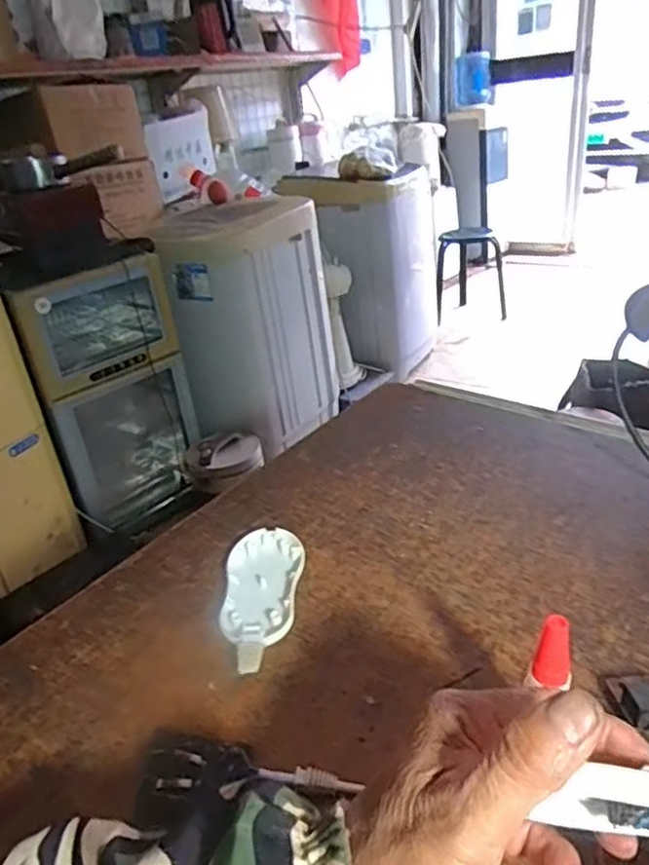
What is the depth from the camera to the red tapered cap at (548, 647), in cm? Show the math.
Opposite edges: (551, 614), (551, 688)
Actual span across the view ≈ 3.8 cm
Apparent span = 688 − 614 = 74 px
Focal length ≈ 640 px
Distance from the camera = focal length × actual span / apparent span = 640 × 3.8 / 74 = 32.9 cm
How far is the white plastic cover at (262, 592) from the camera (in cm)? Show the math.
Opposite edges: (272, 528), (243, 674)
Actual span across the view ≈ 11.3 cm
Apparent span = √((272 − 243)² + (674 − 528)²) = 149 px
Distance from the camera = focal length × actual span / apparent span = 640 × 11.3 / 149 = 48.5 cm
